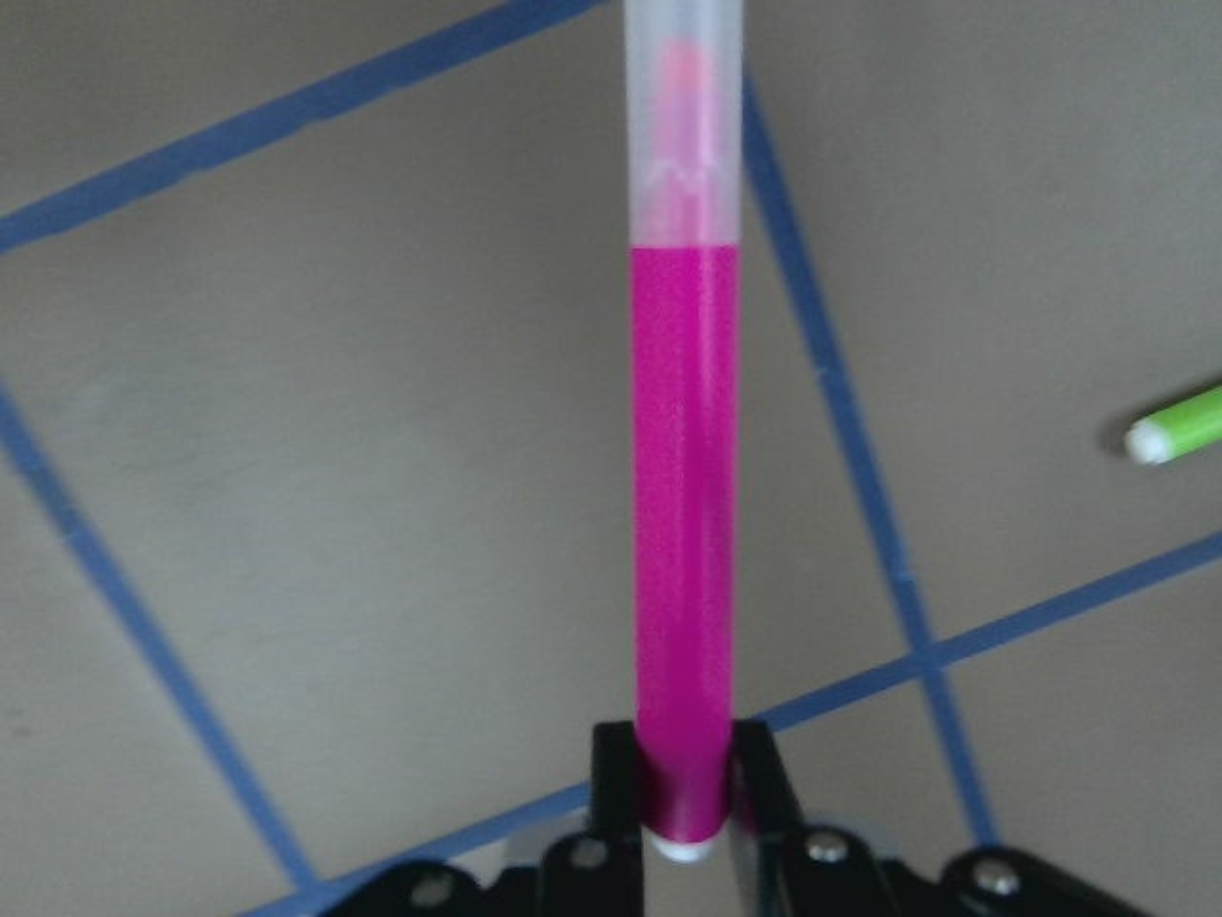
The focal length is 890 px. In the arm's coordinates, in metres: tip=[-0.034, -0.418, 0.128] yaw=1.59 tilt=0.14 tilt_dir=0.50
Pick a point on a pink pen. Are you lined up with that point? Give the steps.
Pink pen: at (684, 42)
Spot straight below the gripper: (680, 778)
Offset right in the picture ≈ -0.002 m
Offset up in the picture ≈ 0.118 m
Picture right, in the arm's axes = (cos(yaw), sin(yaw)) = (cos(1.59), sin(1.59)) = (-0.019, 1.000)
Picture up, in the arm's axes = (-sin(yaw), cos(yaw)) = (-1.000, -0.019)
Move = offset right * picture right + offset up * picture up = -0.002 * (-0.019, 1.000) + 0.118 * (-1.000, -0.019) = (-0.118, -0.004) m
Target = tip + move = (-0.034, -0.418) + (-0.118, -0.004) = (-0.152, -0.422) m
Distance to move = sqrt((-0.118)^2 + (-0.004)^2) = 0.118 m
Lined up (within 0.02 m)? 0.118 >= 0.02, so no
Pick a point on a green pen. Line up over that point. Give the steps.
Green pen: at (1180, 428)
Spot straight below the gripper: (680, 778)
Offset right in the picture ≈ 0.179 m
Offset up in the picture ≈ 0.034 m
Picture right, in the arm's axes = (cos(yaw), sin(yaw)) = (cos(1.59), sin(1.59)) = (-0.019, 1.000)
Picture up, in the arm's axes = (-sin(yaw), cos(yaw)) = (-1.000, -0.019)
Move = offset right * picture right + offset up * picture up = 0.179 * (-0.019, 1.000) + 0.034 * (-1.000, -0.019) = (-0.037, 0.178) m
Target = tip + move = (-0.034, -0.418) + (-0.037, 0.178) = (-0.071, -0.240) m
Distance to move = sqrt((-0.037)^2 + 0.178^2) = 0.182 m
Lined up already (within 0.02 m)? 0.182 >= 0.02, so no
